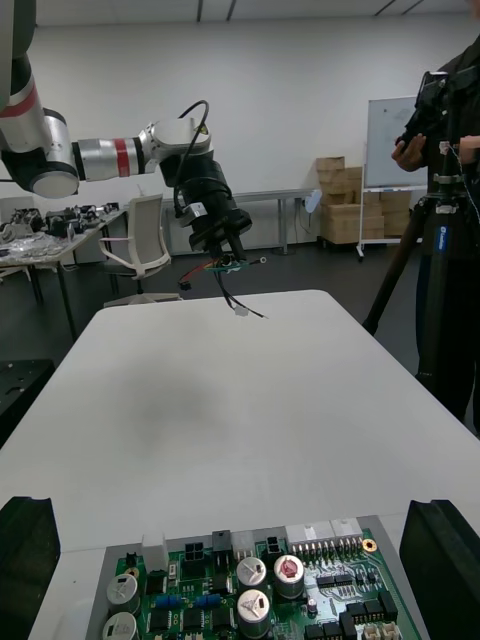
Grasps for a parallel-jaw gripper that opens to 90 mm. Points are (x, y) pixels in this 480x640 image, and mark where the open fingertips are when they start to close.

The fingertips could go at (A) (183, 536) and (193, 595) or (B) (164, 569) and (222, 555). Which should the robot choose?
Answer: A

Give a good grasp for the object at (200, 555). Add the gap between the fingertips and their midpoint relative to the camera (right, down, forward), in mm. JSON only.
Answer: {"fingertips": [[190, 527], [200, 603]], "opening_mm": 54, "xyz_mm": [-25, 153, 248]}

